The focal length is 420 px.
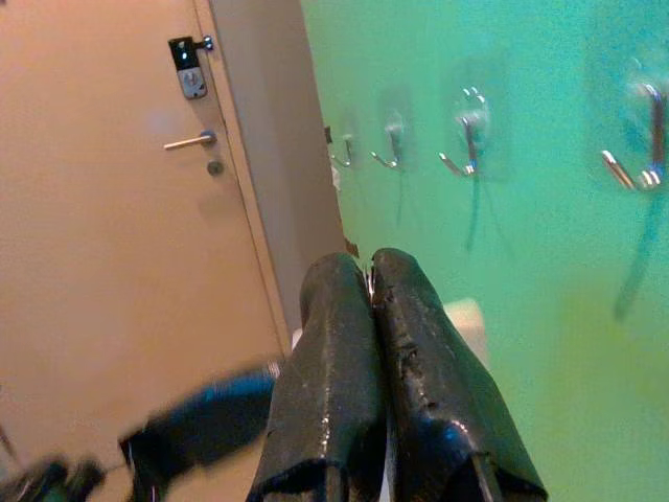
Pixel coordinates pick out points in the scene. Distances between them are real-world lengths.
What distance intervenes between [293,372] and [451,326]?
0.086ft

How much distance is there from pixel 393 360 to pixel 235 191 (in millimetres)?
981

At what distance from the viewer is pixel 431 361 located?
61mm

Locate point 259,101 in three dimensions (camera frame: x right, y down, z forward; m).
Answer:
(-0.173, -0.332, 0.975)

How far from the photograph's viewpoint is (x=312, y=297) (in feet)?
0.261

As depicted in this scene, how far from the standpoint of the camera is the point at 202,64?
36.20 inches

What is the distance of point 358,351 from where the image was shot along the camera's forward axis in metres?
0.063

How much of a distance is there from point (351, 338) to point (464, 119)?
0.196 meters

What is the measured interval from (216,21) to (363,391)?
1.026 meters

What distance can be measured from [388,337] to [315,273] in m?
0.025

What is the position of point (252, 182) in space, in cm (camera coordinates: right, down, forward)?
(-19.6, -15.2, 100.9)

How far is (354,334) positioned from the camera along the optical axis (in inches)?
2.61

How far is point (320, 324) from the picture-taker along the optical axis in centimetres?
6.9

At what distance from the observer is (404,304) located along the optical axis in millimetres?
71

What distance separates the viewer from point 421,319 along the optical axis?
6.7 cm

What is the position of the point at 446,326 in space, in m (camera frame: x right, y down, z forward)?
(0.018, 0.013, 0.067)

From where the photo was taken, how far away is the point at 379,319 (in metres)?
0.073
